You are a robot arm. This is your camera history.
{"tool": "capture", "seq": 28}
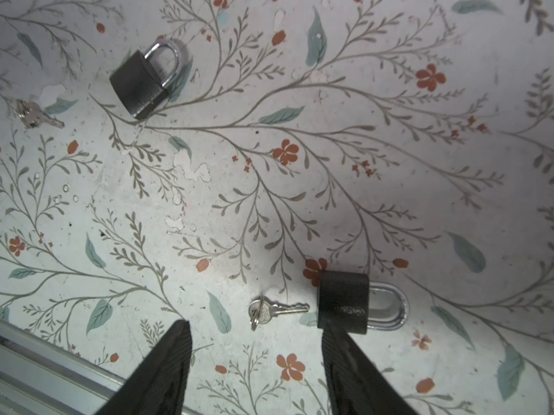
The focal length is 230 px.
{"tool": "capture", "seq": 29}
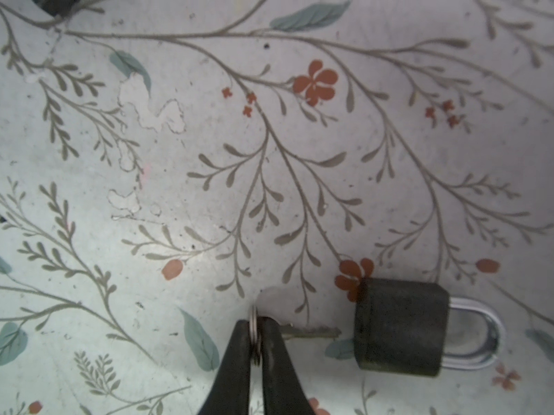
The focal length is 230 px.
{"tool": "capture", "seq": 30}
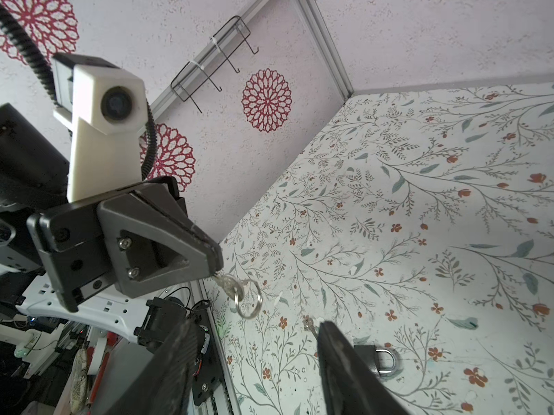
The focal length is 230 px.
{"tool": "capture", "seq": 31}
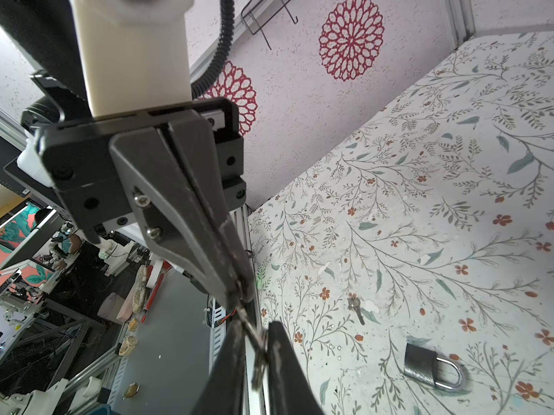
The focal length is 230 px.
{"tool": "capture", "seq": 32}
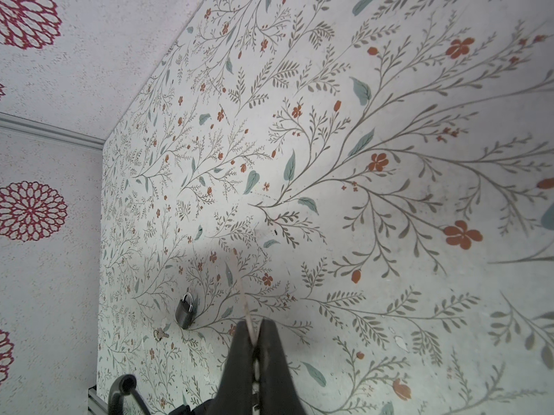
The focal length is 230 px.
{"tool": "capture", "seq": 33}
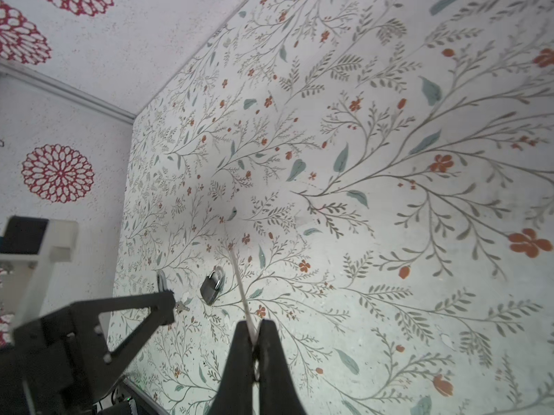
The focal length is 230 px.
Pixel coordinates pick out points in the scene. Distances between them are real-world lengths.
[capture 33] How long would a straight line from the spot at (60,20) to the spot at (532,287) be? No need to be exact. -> Around 87 cm
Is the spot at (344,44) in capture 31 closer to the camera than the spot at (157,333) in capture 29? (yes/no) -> No
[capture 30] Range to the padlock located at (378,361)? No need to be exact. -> Around 31 cm
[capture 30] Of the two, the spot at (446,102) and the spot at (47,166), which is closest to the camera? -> The spot at (47,166)
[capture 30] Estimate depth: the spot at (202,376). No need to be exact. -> Around 44 cm
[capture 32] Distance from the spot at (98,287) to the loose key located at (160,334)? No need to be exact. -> Around 48 cm
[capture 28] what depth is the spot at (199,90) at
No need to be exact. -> Around 15 cm
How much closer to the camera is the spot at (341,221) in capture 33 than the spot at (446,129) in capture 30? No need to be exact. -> 21 cm
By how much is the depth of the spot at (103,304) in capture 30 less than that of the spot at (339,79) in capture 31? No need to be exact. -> 26 cm
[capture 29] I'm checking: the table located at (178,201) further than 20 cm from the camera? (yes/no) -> No
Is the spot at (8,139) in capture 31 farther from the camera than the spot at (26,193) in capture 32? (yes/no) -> No
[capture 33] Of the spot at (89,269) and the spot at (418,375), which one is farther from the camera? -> The spot at (89,269)
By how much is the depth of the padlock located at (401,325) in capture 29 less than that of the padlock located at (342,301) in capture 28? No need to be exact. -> 5 cm
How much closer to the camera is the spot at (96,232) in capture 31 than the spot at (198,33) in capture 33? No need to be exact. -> 42 cm
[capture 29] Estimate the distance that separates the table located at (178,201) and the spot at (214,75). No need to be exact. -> Around 5 cm
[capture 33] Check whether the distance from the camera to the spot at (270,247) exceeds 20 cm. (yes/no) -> Yes
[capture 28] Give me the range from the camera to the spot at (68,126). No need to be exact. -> Around 16 cm
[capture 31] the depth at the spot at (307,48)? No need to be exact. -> Around 59 cm
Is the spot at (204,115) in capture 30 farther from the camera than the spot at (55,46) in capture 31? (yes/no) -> Yes
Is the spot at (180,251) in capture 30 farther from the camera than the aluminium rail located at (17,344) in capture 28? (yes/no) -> No
